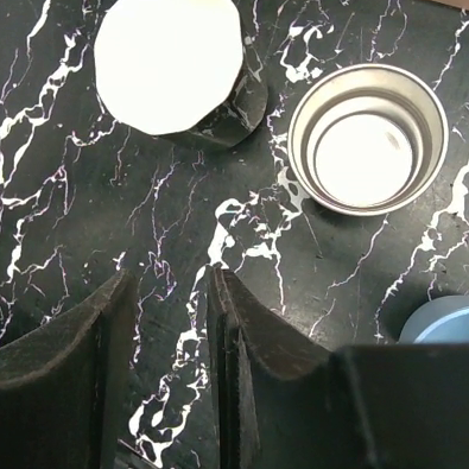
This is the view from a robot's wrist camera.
how far is the black mug at (169, 54) in front of gripper along the direction its pointing
Answer: About 138 millimeters.
Sideways distance, fingertips to the black mug at (169, 54)?
Answer: 4 millimeters left.
